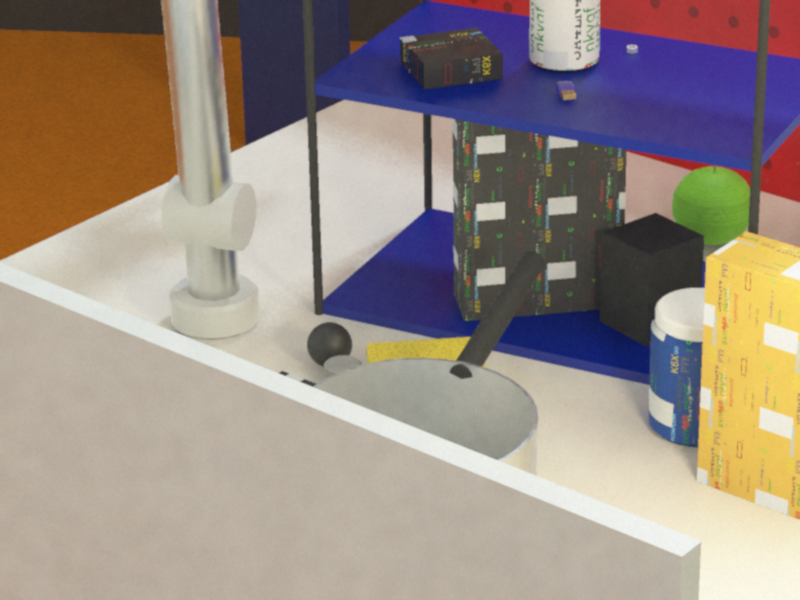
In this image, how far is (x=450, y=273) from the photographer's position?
2.480 meters

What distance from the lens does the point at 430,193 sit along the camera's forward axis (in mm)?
2609

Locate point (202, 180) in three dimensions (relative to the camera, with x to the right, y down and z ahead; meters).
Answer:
(-0.185, -0.112, 2.322)

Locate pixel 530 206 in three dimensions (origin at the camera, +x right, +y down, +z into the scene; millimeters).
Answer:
(124, -89, 2342)

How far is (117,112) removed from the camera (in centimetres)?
510.5

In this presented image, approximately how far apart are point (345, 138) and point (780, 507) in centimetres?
90.0

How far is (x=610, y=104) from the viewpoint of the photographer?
89.03 inches

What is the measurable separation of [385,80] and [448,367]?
35.0 cm

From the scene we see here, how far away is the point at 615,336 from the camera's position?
7.723 feet

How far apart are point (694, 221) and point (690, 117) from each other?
11.74 inches

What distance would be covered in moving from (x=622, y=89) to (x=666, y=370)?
0.951ft

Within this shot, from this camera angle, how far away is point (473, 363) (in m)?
2.099

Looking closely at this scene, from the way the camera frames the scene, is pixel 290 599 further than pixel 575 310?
No

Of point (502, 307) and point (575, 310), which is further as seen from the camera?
point (575, 310)

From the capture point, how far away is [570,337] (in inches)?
92.67

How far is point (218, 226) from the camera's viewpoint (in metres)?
2.333

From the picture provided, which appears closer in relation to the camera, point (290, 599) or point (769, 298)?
point (290, 599)
